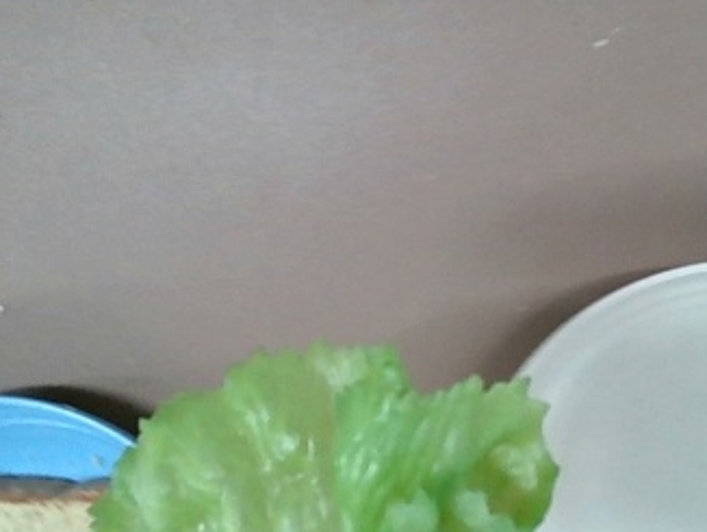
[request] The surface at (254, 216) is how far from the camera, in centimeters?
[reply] about 35.3 centimeters
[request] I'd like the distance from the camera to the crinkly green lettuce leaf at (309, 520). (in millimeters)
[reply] about 147 millimeters
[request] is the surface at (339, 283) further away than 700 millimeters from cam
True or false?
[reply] false
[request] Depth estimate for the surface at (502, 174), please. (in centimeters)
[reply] about 32.8 centimeters
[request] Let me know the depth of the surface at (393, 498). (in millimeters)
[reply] about 141 millimeters
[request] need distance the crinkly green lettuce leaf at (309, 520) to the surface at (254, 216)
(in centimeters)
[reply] about 21.8 centimeters
